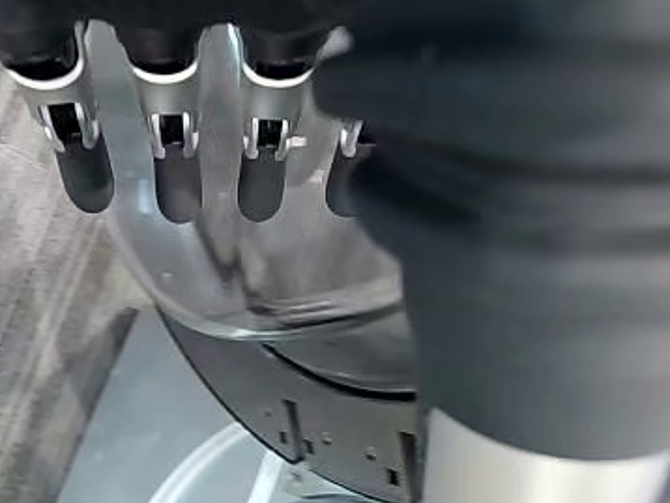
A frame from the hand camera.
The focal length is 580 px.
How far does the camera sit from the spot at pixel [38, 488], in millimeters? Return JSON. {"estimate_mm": 572}
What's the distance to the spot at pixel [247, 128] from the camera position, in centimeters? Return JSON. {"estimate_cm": 14.3}
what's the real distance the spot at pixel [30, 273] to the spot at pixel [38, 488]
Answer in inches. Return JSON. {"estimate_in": 9.2}
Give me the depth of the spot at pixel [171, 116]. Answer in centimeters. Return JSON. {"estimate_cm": 14.7}
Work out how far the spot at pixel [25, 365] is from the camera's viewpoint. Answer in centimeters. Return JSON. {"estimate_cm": 56.7}
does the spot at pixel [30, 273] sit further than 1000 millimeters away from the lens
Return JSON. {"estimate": false}
